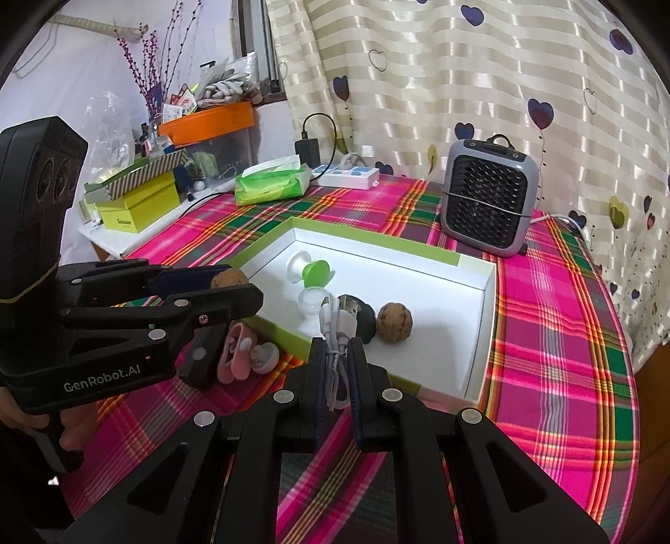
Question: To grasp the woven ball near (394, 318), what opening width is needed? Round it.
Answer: About 3 centimeters

